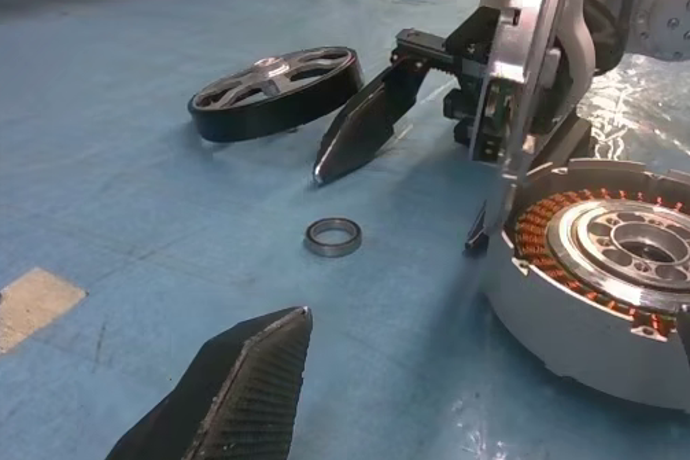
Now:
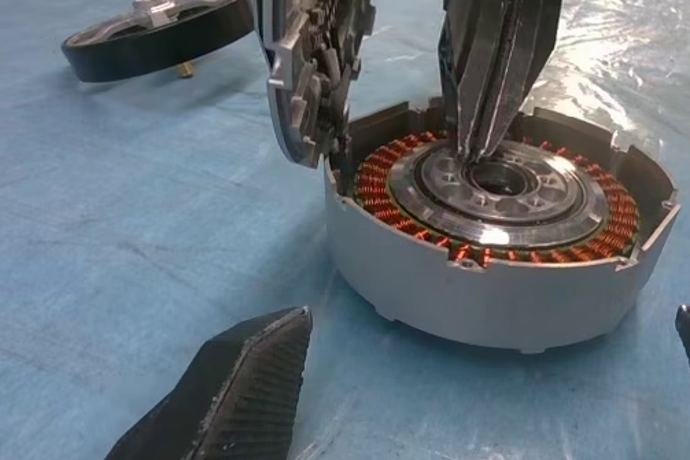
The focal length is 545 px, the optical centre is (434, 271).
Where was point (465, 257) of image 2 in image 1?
[640, 323]
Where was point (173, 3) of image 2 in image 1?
[288, 66]
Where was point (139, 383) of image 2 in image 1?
[348, 438]
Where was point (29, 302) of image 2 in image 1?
hidden
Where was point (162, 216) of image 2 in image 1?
[317, 273]
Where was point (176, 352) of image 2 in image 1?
[372, 407]
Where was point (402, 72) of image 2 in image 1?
hidden
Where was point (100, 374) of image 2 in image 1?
[312, 429]
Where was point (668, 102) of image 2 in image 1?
out of view
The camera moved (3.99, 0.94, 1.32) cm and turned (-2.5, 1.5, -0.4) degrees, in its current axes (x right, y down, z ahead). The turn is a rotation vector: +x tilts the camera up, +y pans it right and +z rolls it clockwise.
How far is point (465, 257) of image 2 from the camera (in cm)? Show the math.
Same point in image 1: (640, 323)
Lens distortion: small
Corrected for the turn = (640, 323) rotated by (2.5, -1.5, 0.4) degrees = (623, 300)
Shift in x = 623 - 465 = 158 px
Pixels from centre = 623 - 434 = 189 px
Depth = (focal length * move right - pixels from centre * move ahead) / shift = (545 * 3.99 - 189 * 1.32) / 158 = (2174.55 - 249.48) / 158 = 1925.07 / 158 = 12.2 cm
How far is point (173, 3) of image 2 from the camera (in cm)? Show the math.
Same point in image 1: (288, 66)
Lens distortion: small
Corrected for the turn = (288, 66) rotated by (2.5, -1.5, 0.4) degrees = (271, 36)
Shift in x = 271 - 173 = 98 px
Pixels from centre = 271 - 434 = -163 px
Depth = (focal length * move right - pixels from centre * move ahead) / shift = (545 * 3.99 - (-163) * 1.32) / 98 = (2174.55 - (-215.16)) / 98 = 2389.71 / 98 = 24.4 cm
